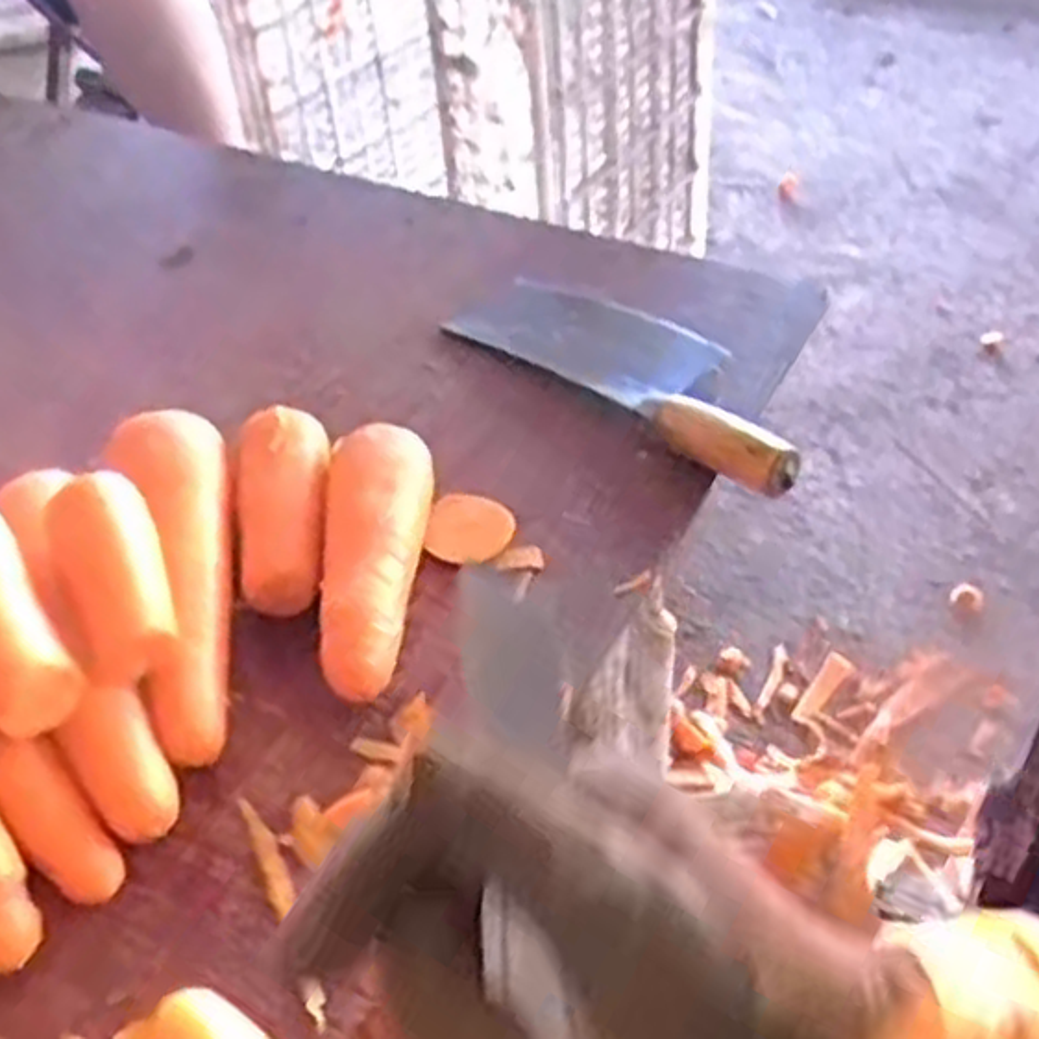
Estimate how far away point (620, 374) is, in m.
0.711
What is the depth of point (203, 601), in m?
0.556
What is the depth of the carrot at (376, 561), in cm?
61.1
